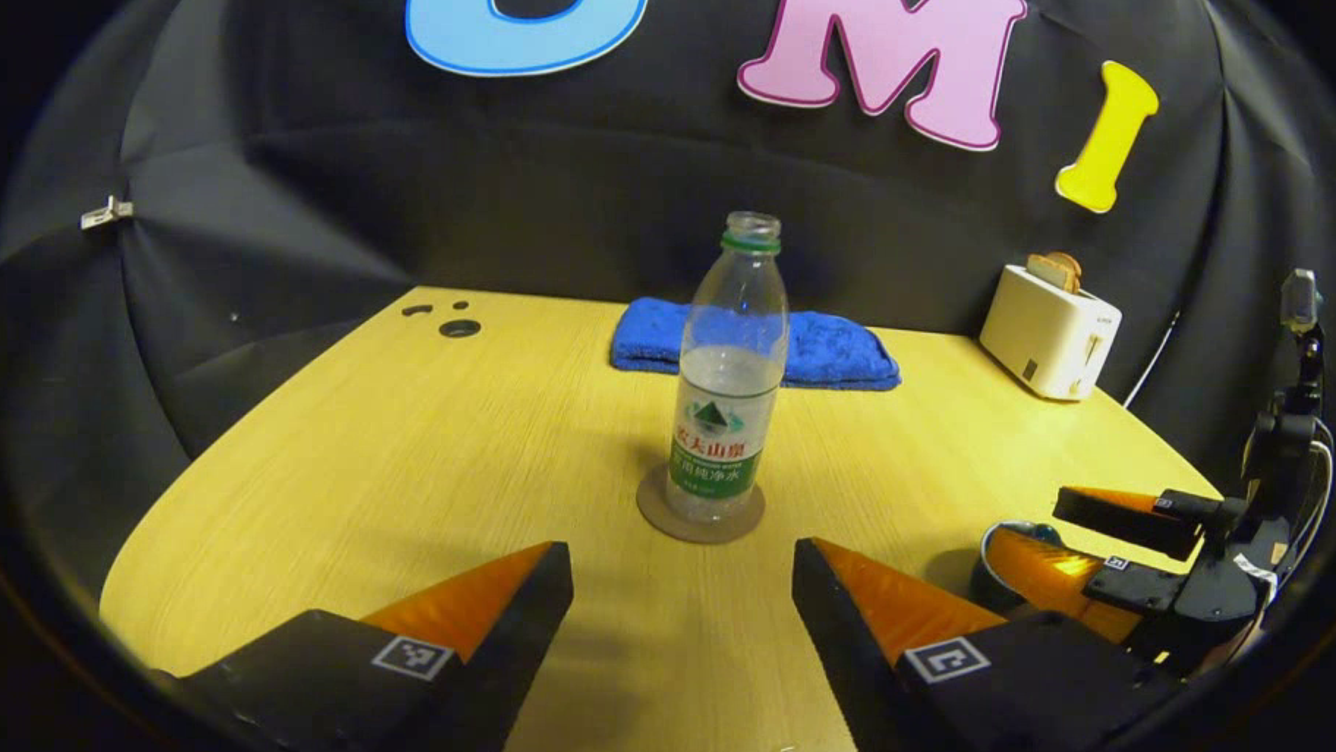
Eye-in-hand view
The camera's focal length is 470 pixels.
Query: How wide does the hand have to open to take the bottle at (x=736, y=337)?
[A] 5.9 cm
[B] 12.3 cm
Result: [A]
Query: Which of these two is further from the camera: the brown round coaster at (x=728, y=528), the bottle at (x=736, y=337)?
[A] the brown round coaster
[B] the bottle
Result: [A]
